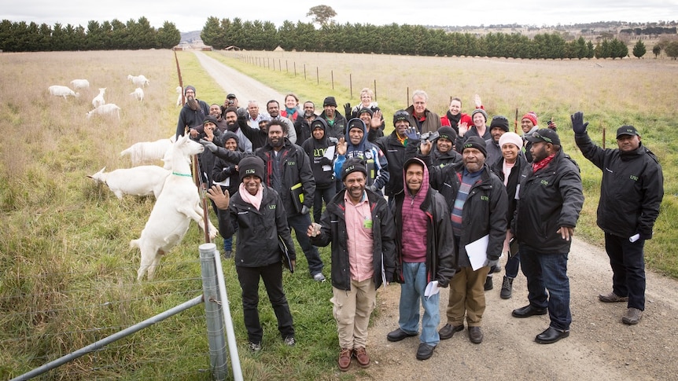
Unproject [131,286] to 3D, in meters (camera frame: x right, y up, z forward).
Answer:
(-2.42, -1.12, 5.12)

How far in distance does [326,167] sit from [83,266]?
3.65 meters

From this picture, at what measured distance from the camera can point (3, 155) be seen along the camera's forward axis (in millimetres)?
10328

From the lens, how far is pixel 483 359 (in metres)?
4.56

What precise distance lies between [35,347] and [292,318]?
8.38 feet

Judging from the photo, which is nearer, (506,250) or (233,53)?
(506,250)

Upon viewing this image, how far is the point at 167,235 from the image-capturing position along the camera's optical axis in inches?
241

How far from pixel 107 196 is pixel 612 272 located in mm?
9083

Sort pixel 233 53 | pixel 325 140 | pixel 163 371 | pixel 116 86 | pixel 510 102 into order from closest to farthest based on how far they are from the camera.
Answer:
pixel 163 371, pixel 325 140, pixel 510 102, pixel 116 86, pixel 233 53

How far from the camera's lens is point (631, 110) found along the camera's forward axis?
17.8 meters

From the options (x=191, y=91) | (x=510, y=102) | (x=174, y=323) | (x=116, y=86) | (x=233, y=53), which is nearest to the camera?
(x=174, y=323)

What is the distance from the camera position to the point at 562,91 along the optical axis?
72.2ft

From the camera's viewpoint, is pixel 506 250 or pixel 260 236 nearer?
pixel 260 236

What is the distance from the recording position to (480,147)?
455 cm

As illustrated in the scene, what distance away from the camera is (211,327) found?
3578 millimetres

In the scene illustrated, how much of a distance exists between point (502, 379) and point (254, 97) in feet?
61.9

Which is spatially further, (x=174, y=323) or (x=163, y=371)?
(x=174, y=323)

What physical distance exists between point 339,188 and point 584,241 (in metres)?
4.22

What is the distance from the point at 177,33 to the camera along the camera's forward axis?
7781cm

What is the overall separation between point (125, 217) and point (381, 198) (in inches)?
226

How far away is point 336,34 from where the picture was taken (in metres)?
70.5

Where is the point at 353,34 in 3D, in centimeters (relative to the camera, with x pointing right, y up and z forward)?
(233, 2508, 7025)

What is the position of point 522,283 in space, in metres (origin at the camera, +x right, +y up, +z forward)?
(2.60, -1.31, 6.20)
